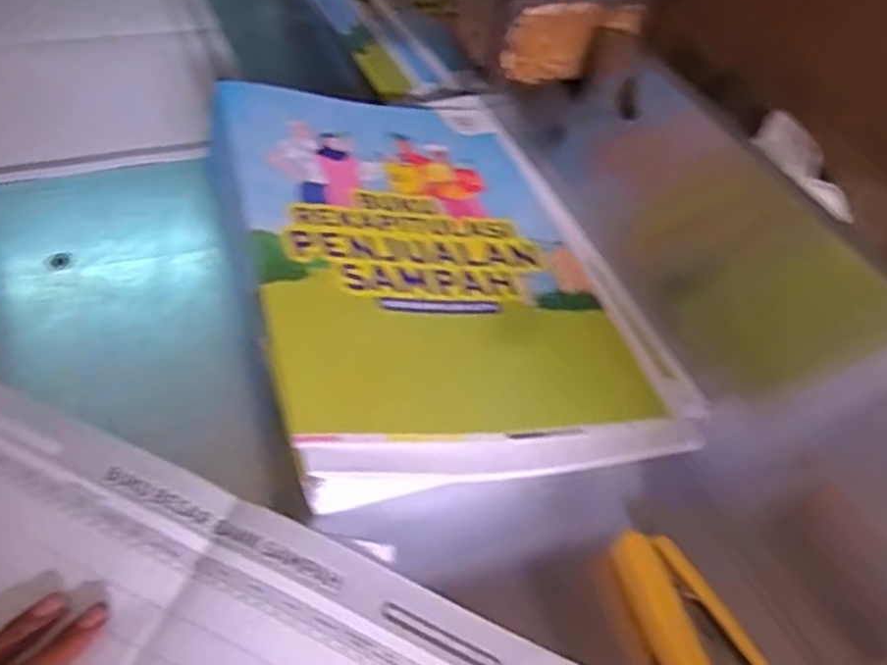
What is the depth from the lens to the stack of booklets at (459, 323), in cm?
45.0
